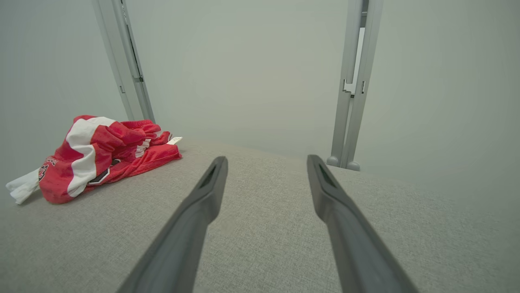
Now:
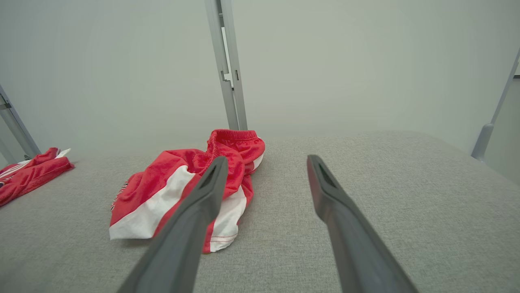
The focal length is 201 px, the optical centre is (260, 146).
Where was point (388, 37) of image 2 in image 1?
out of view
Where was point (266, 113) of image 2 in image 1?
[387, 140]
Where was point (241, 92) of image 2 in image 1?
[362, 110]
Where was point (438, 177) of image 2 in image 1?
out of view
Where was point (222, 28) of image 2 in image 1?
[360, 29]
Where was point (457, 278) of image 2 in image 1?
out of view
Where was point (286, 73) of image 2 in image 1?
[435, 96]
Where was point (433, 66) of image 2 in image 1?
out of view
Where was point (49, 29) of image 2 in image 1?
[184, 17]
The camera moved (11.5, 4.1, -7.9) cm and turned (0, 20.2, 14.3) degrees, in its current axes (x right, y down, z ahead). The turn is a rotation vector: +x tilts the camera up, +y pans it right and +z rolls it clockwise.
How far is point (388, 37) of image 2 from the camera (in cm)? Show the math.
Same point in image 1: out of view, so can't triangulate
Estimated depth ≈ 62.7 cm
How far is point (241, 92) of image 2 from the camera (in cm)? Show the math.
Same point in image 1: (362, 110)
Lens distortion: small
With the camera's turn undone = (362, 110) rotated by (0, -20.2, -14.3) degrees = (274, 100)
Disparity in x = 274 - 241 = 33 px
Pixels from centre = 274 - 260 = 14 px
Depth = (focal length × move right - pixels from centre × move ahead) / disparity = (201 × 11.5 - 14 × (-7.9)) / 33 = (2311.5 - (-110.6)) / 33 = 2422.1 / 33 = 73.4 cm
